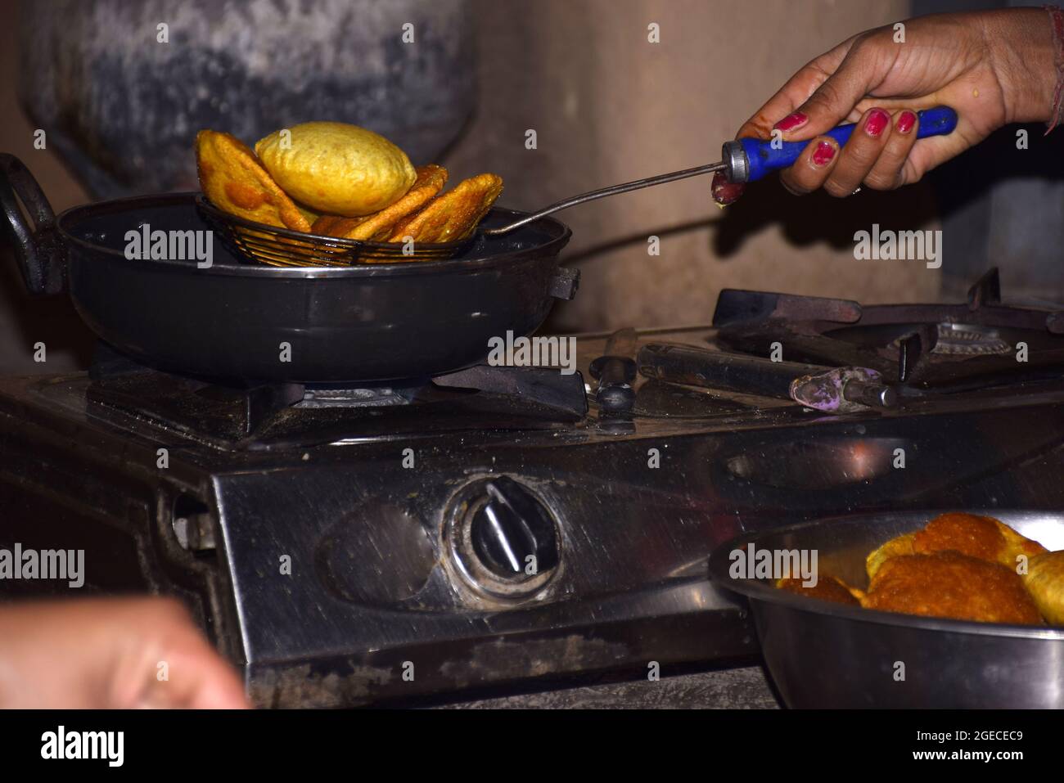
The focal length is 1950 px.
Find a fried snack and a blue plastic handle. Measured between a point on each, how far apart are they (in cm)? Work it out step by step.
Fried snack: at (958, 539), depth ≈ 87.8 cm
Blue plastic handle: at (840, 134), depth ≈ 115.5 cm
Gap across the image ≈ 22.0 cm
Depth gap = 115.5 - 87.8 = 27.7 cm
Distance = √(gap across the image² + depth gap²) = √(22.0² + 27.7²) = 35.4 cm
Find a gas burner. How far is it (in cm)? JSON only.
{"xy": [329, 403], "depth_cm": 96.4}
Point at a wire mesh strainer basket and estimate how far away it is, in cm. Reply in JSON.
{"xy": [313, 244], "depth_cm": 92.9}
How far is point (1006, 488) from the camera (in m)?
0.985
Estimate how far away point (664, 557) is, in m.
0.906
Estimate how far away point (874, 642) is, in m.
0.796
